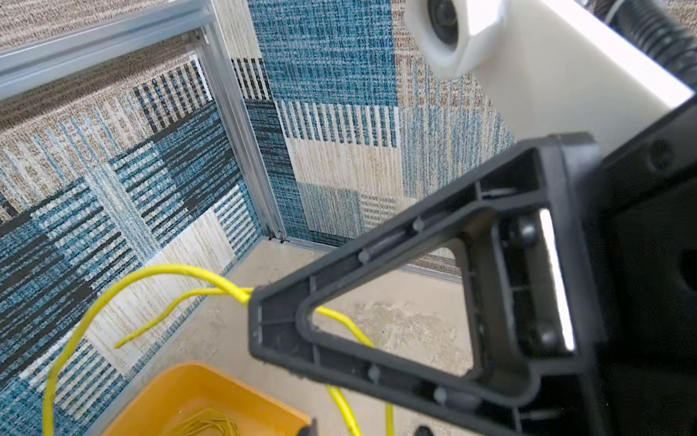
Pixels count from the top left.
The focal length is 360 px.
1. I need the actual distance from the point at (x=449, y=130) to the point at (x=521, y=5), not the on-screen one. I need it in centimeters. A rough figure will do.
About 41 cm.
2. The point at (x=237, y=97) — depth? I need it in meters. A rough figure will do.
About 0.62 m.
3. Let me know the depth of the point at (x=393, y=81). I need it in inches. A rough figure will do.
About 19 in.
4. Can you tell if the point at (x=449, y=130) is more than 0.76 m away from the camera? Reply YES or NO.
NO.
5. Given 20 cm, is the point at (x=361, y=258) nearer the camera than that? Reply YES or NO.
YES.
